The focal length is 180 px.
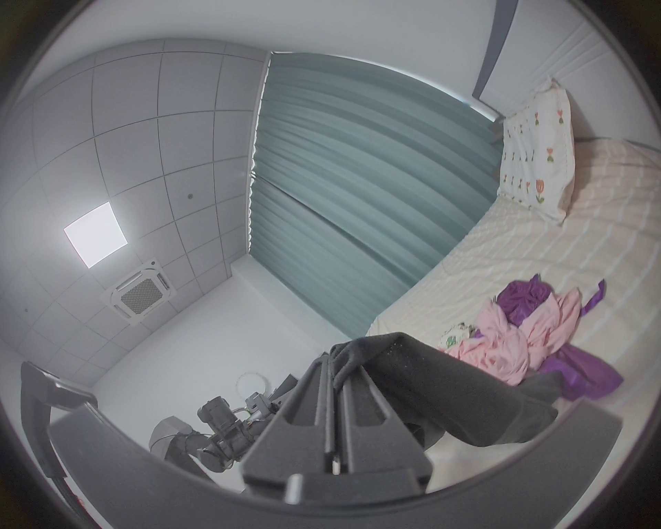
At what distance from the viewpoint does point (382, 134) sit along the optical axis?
4.074 feet

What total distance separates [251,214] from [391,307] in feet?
8.414

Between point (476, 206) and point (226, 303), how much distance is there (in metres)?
3.915

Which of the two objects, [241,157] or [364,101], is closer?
[364,101]

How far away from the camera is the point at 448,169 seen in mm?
1122

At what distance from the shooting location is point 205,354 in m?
2.442

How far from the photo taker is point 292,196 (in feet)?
6.983

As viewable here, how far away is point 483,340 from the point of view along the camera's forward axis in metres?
0.342

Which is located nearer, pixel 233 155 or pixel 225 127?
pixel 225 127

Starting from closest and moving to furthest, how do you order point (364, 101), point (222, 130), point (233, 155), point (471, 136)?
point (471, 136) → point (364, 101) → point (222, 130) → point (233, 155)

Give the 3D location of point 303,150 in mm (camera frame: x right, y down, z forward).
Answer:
(-283, -1221, 1704)

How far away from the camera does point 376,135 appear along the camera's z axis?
1274 millimetres

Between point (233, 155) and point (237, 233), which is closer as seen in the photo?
point (233, 155)

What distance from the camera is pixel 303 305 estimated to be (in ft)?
10.362

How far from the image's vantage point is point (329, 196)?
1833 mm

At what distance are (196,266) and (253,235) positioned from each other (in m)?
1.125

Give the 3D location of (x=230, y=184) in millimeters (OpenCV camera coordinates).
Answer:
(-1374, -1116, 2149)

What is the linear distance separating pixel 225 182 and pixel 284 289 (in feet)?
6.718

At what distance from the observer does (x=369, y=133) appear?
4.240 feet

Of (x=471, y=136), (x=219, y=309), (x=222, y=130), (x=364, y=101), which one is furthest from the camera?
(x=219, y=309)

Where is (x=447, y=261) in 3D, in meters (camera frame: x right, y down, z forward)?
(0.787, -0.021, 1.062)

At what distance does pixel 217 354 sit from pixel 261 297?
1.275 m

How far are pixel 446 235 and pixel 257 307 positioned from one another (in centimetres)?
320.6
